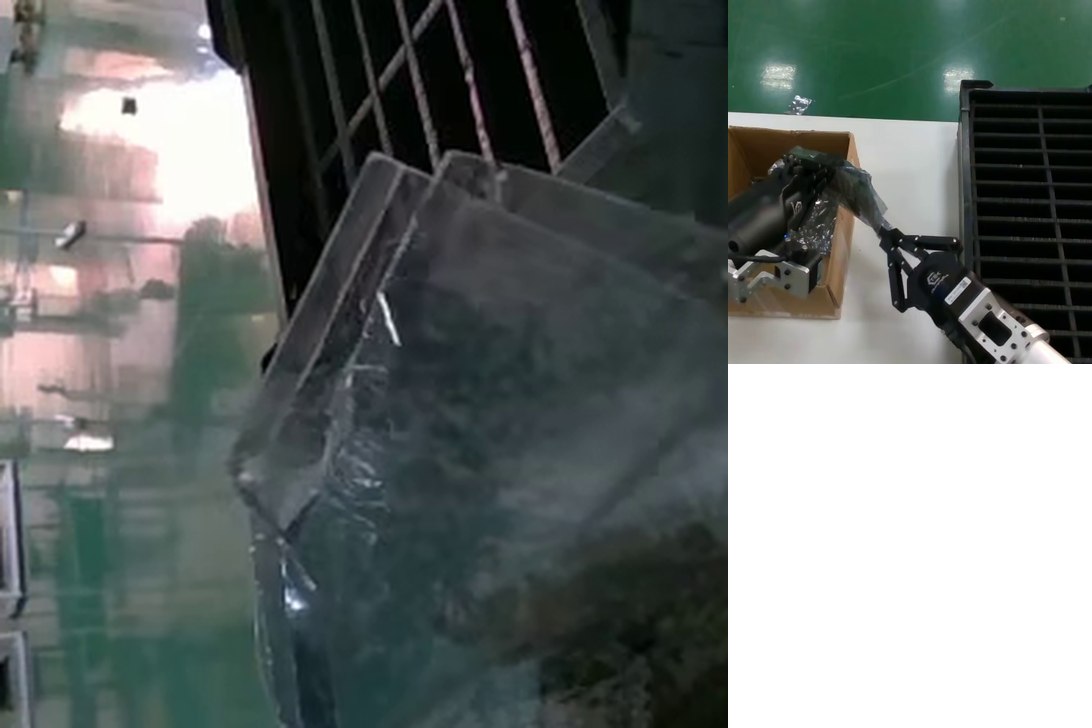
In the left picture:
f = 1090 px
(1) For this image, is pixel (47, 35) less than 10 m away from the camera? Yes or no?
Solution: yes
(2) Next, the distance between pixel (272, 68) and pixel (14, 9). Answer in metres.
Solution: 5.59
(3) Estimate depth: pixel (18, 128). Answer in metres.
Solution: 6.22
